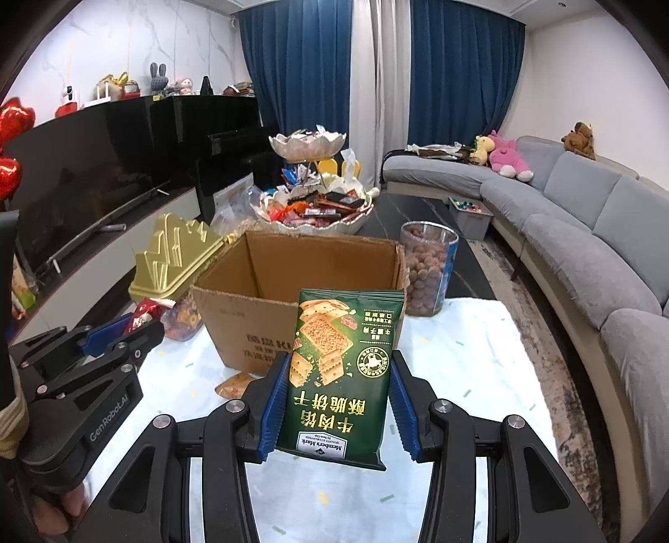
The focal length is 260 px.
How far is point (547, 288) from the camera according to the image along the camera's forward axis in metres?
0.858

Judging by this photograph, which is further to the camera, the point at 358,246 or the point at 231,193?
the point at 231,193

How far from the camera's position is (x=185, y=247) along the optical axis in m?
0.382

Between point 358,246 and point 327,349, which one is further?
point 358,246

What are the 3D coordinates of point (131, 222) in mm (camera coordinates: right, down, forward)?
(-1141, -362, 1052)

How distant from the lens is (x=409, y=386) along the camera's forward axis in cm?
9.0

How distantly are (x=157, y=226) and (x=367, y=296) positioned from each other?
41.3 centimetres

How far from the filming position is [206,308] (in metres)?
0.269

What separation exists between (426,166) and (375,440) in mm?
1973

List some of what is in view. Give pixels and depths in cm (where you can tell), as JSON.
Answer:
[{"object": "green cracker packet", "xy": [341, 368], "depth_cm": 10.8}, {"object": "box", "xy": [234, 317], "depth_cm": 26.7}, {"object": "red packet", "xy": [144, 315], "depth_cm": 14.5}, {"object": "grey sofa", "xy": [586, 217]}]

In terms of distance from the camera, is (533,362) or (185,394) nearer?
(185,394)

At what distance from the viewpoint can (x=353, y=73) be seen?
6.071 ft

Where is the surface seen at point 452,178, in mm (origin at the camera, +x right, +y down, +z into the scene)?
(836, -798, 1638)

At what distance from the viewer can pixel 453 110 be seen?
197.0 cm

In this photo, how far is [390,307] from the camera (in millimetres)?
121

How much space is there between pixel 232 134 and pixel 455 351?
1.987m

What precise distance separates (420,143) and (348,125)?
758 millimetres

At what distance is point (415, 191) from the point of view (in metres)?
1.782
